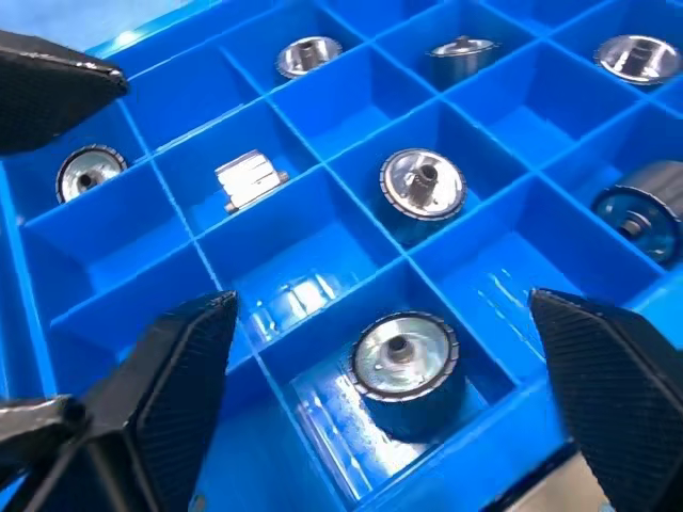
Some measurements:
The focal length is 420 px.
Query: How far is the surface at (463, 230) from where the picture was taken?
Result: Looks like 15.1 cm.
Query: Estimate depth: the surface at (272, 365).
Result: I'd say 13.9 cm.
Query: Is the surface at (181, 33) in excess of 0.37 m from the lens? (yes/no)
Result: no
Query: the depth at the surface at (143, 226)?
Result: Its depth is about 19.7 cm.
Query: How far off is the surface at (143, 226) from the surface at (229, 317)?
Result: My estimate is 12.2 cm.
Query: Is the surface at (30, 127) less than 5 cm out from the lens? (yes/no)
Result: no
